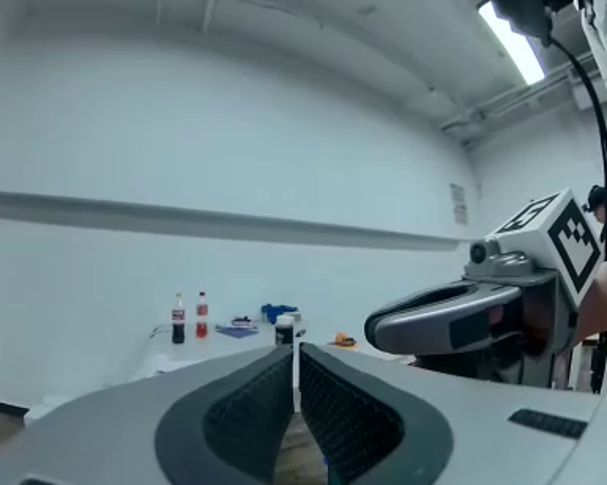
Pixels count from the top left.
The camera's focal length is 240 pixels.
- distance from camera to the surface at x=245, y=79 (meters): 1.7
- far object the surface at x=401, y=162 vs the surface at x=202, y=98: surface at x=401, y=162
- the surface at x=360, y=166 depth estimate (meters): 2.2
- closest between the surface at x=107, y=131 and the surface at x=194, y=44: surface at x=107, y=131
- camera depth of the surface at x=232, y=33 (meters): 1.7
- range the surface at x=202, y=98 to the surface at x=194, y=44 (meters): 0.6
